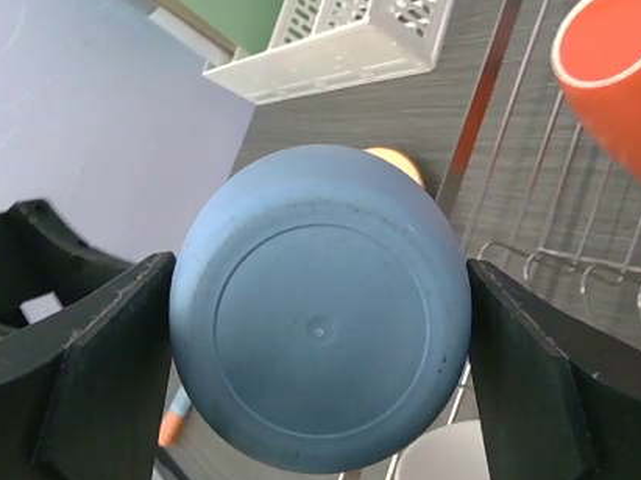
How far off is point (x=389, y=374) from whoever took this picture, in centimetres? 11.3 centimetres
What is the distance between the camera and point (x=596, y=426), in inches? 2.8 inches
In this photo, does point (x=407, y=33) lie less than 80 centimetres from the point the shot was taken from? yes
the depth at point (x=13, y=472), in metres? 0.069 metres
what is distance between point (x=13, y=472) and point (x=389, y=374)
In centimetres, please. 6.4 centimetres
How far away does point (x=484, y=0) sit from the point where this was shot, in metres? 0.528 metres
